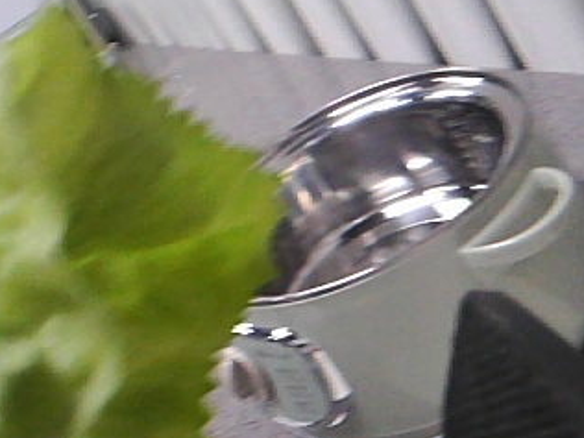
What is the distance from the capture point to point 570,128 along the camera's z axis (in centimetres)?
77.3

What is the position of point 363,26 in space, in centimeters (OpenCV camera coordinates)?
(8.6, -23.0, 109.2)

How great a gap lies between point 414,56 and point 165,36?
698 millimetres

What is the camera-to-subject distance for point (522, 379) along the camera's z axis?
10.3cm

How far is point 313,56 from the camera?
124.6 cm

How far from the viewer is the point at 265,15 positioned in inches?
49.86

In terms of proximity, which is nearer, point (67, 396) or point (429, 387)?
point (67, 396)

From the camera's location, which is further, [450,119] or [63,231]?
[450,119]

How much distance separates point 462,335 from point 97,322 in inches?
1.86

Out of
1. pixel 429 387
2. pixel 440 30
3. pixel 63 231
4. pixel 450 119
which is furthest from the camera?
pixel 440 30

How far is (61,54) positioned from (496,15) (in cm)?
81.3

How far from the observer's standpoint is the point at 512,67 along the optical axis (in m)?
0.911

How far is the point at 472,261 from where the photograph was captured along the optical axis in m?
0.477

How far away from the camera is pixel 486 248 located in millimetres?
473

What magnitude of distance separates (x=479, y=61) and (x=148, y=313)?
2.818ft

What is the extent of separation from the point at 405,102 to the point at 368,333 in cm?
20.5

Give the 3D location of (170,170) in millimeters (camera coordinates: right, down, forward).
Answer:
(-17, -7, 126)

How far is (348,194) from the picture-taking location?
2.206 feet

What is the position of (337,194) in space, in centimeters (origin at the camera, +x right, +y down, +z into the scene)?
(3.3, -1.8, 67.1)

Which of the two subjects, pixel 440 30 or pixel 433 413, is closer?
pixel 433 413

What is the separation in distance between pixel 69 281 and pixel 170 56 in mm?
1503

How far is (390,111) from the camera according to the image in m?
0.646

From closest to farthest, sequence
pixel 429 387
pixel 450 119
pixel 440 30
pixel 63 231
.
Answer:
pixel 63 231
pixel 429 387
pixel 450 119
pixel 440 30
